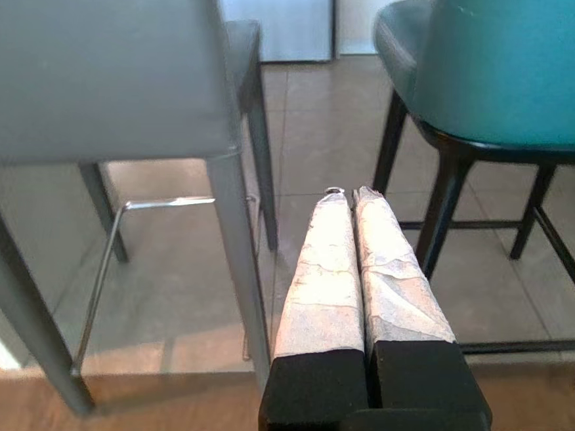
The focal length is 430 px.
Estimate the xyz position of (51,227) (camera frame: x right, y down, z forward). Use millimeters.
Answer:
(-557, 30, 1033)

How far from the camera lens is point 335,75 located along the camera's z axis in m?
2.112

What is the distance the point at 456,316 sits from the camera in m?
0.964

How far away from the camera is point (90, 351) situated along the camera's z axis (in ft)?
3.094

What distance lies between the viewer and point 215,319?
99.1 centimetres

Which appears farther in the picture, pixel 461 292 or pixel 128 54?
pixel 461 292

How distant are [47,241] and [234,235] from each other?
663 mm

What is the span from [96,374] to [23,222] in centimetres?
36.0

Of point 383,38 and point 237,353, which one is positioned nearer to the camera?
point 383,38

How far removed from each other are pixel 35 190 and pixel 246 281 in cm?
63.6

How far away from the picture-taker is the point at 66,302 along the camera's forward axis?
3.472ft

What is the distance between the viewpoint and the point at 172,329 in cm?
97.5

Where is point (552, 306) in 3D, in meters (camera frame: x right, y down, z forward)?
(0.631, 0.217, 0.963)

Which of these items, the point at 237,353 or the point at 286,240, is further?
the point at 286,240

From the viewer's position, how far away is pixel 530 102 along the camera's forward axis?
418mm

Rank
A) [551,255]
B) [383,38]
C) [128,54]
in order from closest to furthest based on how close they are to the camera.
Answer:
1. [128,54]
2. [383,38]
3. [551,255]

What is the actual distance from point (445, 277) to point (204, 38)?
86.7 centimetres

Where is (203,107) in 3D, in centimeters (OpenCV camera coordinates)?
(-8.9, -11.5, 46.3)

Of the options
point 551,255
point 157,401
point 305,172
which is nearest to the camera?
point 157,401

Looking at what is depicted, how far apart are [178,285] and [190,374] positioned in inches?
10.09

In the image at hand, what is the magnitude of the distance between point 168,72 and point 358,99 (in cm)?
157.2

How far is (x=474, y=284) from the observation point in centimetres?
103.1

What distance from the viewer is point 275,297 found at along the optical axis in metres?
1.043
